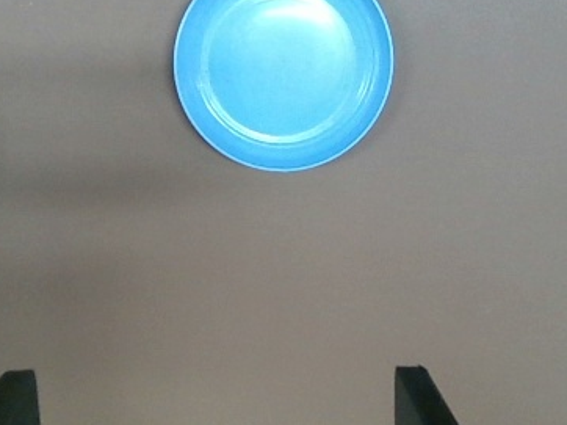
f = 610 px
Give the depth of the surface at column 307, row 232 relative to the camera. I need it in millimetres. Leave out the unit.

615

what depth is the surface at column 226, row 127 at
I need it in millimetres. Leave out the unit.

565

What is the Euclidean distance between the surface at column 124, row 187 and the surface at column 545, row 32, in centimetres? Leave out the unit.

42.6

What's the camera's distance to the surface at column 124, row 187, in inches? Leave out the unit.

23.3

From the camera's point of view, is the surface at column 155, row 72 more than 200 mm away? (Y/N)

Y

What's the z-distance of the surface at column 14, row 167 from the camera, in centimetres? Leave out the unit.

57.9

